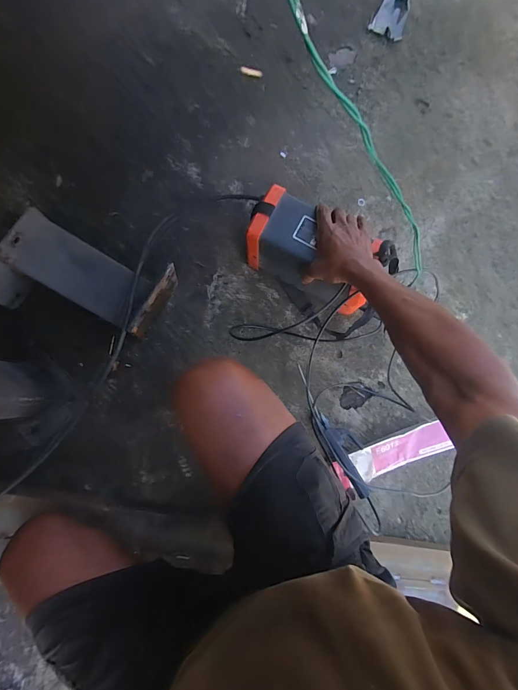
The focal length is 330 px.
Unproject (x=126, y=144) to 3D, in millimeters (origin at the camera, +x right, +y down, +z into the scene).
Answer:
(-271, -410, 709)

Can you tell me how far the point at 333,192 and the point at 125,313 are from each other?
0.524 m

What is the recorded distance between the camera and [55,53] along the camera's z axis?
27.78 inches

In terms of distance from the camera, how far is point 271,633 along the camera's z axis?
263 mm

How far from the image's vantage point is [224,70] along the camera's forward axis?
2.418ft

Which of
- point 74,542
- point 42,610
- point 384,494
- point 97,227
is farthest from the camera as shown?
point 384,494

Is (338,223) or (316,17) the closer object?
(338,223)

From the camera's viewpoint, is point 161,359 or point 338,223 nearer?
point 338,223

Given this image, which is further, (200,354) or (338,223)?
(200,354)

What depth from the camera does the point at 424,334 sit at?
1.132ft

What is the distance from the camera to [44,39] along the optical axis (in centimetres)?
71.0

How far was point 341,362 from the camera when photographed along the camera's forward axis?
0.724m

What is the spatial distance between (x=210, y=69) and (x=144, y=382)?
26.70 inches

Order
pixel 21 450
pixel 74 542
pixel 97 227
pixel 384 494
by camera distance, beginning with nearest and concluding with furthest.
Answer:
pixel 74 542
pixel 21 450
pixel 97 227
pixel 384 494

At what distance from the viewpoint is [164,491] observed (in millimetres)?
643

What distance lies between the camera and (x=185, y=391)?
40.8cm

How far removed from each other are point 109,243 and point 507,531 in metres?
0.723

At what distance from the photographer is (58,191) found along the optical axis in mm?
683

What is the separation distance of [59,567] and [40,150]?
74.5 centimetres

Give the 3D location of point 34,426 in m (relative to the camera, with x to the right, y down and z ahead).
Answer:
(-0.410, 0.153, 0.612)

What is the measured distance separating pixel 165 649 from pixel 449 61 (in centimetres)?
126.3

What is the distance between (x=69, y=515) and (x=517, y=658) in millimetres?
587

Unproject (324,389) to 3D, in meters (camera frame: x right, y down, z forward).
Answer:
(0.146, 0.102, 0.712)
